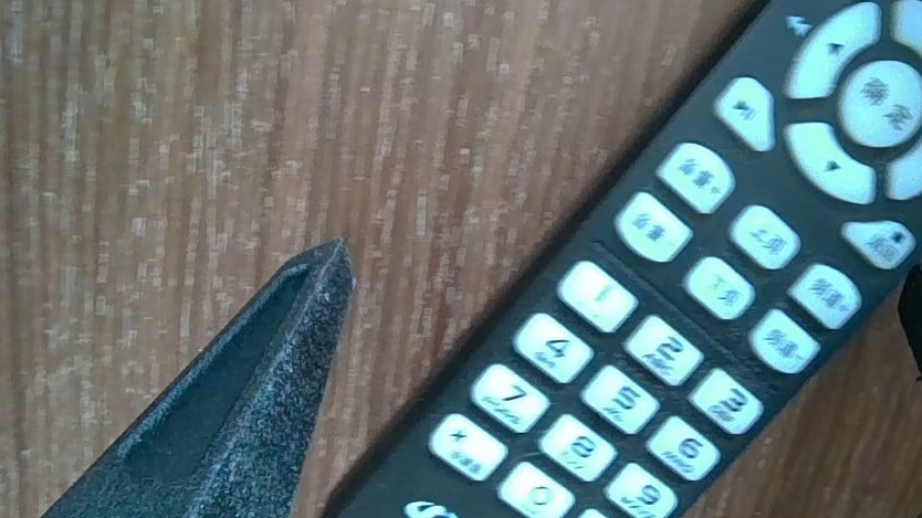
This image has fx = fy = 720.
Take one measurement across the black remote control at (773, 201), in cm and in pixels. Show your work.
Physical size: about 4.9 cm
Opposite edges: (672, 108), (881, 300)
Apparent size = sqrt((881 - 672)^2 + (300 - 108)^2) = 284 px
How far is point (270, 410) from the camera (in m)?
0.087
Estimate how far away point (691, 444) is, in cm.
12.5
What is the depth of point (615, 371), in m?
0.120
